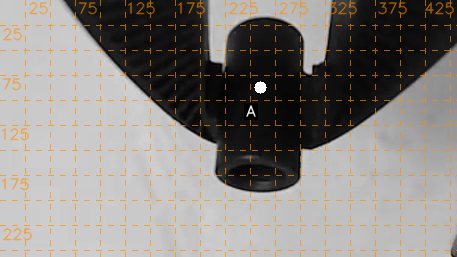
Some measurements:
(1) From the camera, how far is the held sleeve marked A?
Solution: Maybe 13cm.
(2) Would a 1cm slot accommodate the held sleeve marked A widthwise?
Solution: nope
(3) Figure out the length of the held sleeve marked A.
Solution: My estimate is 4cm.
